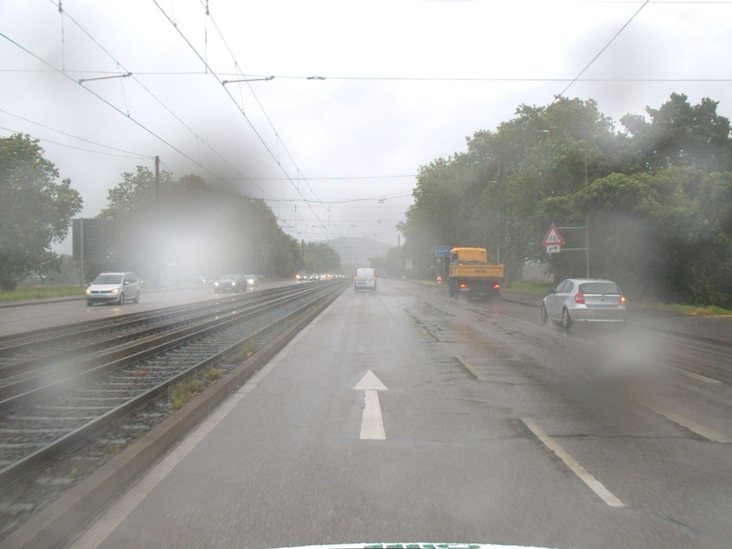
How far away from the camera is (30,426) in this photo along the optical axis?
27.0ft

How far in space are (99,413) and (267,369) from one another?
9.84ft

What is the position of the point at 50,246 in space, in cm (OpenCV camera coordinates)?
(-3204, -272, 7584)

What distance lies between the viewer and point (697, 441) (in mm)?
6763

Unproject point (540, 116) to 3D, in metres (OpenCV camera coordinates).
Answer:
(15.38, -13.25, 64.79)

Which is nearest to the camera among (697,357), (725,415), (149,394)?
(725,415)

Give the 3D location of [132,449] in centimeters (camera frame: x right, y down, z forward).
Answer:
(-201, 144, 645)

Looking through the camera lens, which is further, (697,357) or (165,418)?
(697,357)

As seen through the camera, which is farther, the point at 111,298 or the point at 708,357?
the point at 111,298

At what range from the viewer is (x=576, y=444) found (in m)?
6.63

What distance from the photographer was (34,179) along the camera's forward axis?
246 feet

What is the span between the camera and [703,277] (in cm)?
3720

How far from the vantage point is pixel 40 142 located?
255ft

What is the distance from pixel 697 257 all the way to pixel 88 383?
2661 cm

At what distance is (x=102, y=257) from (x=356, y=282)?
21.1 meters

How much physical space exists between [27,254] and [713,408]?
250ft

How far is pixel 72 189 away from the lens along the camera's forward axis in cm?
7923

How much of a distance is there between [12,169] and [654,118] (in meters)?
62.6

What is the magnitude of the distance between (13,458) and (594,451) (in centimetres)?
522

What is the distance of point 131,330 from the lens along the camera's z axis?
865 inches

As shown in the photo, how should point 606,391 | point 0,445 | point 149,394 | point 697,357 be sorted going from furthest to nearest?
point 697,357 → point 606,391 → point 149,394 → point 0,445

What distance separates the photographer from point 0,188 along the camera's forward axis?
261 ft
